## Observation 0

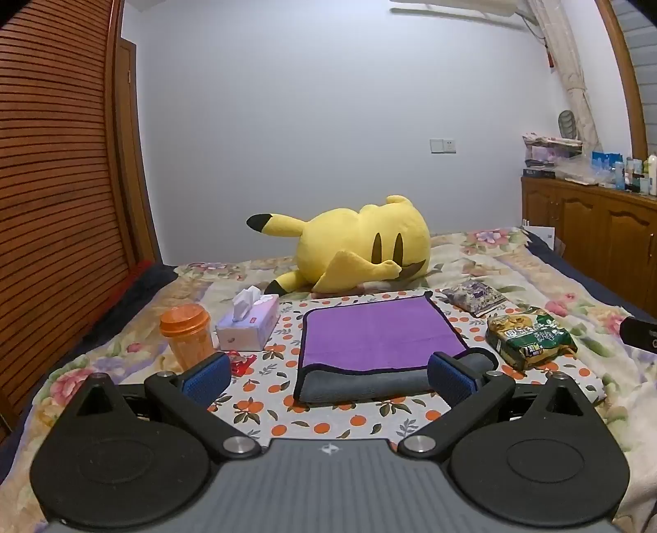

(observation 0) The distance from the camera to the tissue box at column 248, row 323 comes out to 565 millimetres.
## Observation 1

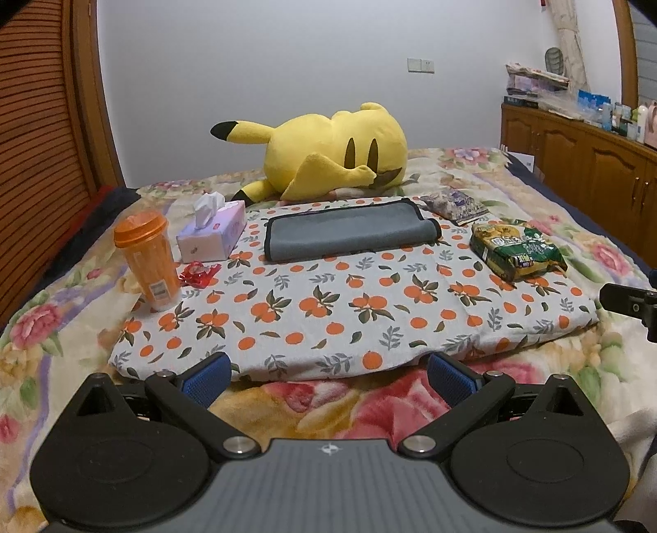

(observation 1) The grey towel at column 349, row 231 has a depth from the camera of 531 millimetres.
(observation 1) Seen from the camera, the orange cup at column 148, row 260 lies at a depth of 359 millimetres.
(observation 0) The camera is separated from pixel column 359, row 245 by 831 millimetres.
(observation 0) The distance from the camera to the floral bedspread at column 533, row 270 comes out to 834 millimetres.
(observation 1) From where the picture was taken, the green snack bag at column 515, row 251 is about 409 millimetres away.
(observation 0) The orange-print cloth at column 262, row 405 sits 423 millimetres from the camera.
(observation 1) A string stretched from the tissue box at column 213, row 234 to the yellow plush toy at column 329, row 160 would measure 332 millimetres.
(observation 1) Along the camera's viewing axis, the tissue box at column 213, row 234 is 488 millimetres out.
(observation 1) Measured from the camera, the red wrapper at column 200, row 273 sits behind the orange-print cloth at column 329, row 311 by 78 millimetres.
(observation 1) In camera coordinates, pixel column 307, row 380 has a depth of 317 millimetres.
